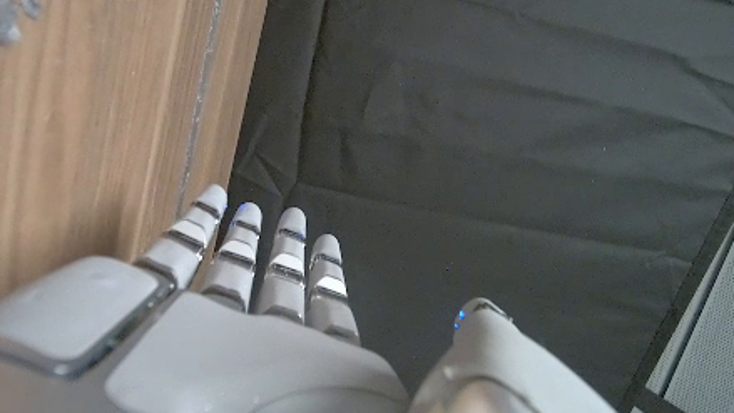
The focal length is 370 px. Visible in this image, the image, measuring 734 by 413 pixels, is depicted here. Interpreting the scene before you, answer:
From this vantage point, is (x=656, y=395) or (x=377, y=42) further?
(x=656, y=395)

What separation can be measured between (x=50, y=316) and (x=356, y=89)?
54.9cm

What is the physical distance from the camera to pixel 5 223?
0.341 ft

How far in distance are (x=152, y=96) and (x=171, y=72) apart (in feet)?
0.087

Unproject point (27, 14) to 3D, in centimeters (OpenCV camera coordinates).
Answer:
(-10.0, -5.2, 9.9)

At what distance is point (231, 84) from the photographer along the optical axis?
40.6 centimetres

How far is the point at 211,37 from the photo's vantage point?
29.4cm

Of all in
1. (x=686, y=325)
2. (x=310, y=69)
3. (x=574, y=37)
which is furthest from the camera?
(x=686, y=325)

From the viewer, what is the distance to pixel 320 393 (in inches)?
2.52

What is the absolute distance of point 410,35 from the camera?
0.573 metres

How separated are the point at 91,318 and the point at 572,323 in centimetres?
80.2

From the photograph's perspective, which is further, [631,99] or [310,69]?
[631,99]

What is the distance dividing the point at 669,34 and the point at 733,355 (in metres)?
1.101

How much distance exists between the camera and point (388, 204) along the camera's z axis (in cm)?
61.3

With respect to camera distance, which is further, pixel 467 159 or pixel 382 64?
pixel 467 159

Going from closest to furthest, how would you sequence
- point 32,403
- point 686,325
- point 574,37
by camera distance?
point 32,403
point 574,37
point 686,325

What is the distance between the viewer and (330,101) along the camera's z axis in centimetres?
56.9

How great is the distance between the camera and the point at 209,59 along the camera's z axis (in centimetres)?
30.2

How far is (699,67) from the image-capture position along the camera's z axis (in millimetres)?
664

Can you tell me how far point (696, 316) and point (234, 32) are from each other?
5.253 feet

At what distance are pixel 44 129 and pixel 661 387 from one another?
1.770 meters

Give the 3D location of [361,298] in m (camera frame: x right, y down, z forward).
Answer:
(-0.013, 0.145, 0.630)

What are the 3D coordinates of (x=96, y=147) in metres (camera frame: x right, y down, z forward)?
(-0.120, -0.024, 0.150)
